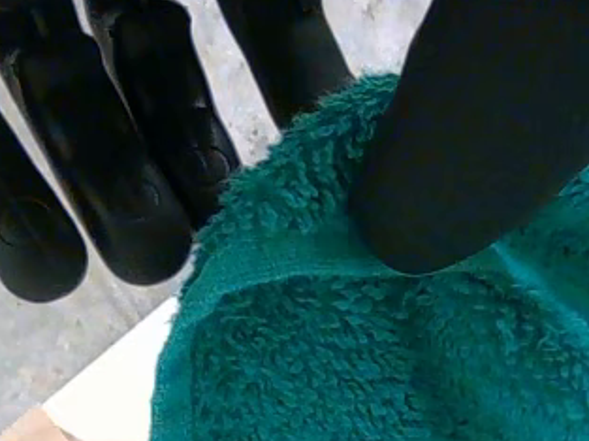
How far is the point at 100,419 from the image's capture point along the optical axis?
0.571m

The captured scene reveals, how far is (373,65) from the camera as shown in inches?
33.43

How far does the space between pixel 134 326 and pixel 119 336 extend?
0.056 feet

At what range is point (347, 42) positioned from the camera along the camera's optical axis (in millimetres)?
828

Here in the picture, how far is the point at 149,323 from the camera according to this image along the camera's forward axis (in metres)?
0.687

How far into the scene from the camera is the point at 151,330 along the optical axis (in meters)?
0.669

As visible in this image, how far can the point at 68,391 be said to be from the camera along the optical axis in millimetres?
638

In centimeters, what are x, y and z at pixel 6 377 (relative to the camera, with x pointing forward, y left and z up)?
(62.8, 25.6, -14.0)

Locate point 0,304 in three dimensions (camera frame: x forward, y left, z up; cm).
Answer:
(62.4, 25.8, -7.3)

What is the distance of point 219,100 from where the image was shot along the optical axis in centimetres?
74.2

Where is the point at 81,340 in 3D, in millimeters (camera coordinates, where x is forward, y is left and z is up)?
(666, 198, -111)

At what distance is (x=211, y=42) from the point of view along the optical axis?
73.4cm

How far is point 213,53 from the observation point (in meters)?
0.736
